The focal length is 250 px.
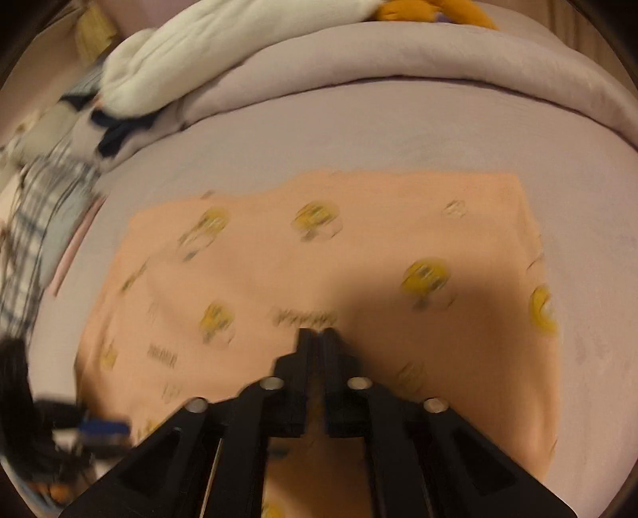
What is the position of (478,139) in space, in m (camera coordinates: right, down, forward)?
(0.112, -0.091, 0.126)

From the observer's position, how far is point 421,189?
0.120 m

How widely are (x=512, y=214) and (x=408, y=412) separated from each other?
0.112 m

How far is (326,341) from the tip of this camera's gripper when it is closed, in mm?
36

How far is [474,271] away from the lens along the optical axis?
96mm

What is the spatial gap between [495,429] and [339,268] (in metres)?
0.104

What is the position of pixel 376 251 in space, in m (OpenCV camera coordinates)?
(0.027, -0.009, 0.112)

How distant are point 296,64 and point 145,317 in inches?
11.00

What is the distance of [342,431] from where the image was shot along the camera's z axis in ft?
0.213

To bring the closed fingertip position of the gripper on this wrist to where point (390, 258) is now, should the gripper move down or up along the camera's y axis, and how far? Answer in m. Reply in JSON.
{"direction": "up", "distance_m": 0.042}

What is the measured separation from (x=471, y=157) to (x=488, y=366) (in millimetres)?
120

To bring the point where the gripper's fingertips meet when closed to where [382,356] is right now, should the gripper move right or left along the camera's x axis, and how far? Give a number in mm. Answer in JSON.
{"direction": "right", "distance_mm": 25}

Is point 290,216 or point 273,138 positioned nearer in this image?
point 290,216

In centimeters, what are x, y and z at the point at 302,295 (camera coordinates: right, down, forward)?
(-0.7, 1.2, 11.3)

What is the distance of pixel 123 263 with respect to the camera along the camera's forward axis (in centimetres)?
16.8

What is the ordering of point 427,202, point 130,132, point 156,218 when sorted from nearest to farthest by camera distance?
point 427,202, point 156,218, point 130,132

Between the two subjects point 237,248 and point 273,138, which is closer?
point 237,248

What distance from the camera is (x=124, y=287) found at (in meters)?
0.152

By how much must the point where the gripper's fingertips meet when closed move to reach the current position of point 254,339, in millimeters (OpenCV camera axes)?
(-31, -4, -21)

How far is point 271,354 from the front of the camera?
4.04 inches

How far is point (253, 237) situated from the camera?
13.7 centimetres

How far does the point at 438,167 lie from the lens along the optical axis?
0.122 meters

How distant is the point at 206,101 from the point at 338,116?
213 mm

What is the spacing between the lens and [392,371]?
89 mm

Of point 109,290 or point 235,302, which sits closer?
point 235,302

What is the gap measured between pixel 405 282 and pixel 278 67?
0.269 m

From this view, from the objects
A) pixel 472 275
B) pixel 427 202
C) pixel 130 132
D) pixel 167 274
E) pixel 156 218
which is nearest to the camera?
pixel 472 275
